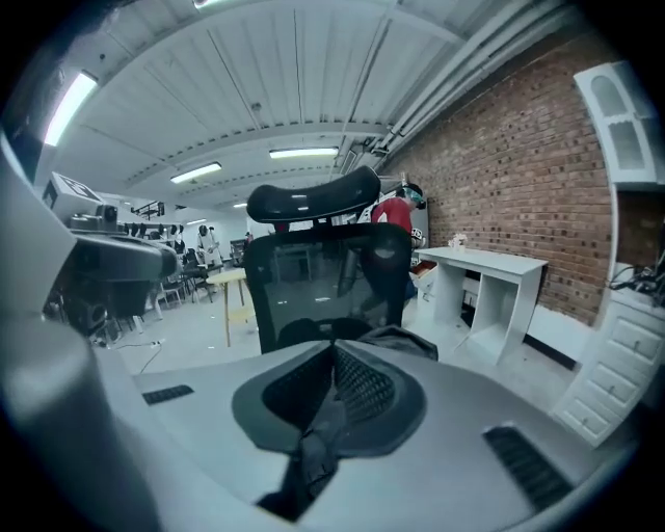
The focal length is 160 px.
[request] Pixel column 236, row 145 and pixel column 236, row 239: which of them is farther from the lens?
[reply] Pixel column 236, row 239.
[request] Say the depth of pixel column 331, row 132.
[reply] 2.07 m.
[request] Quick one: how much further out is pixel column 430, row 192 than pixel column 469, row 177?
[reply] 0.67 m.
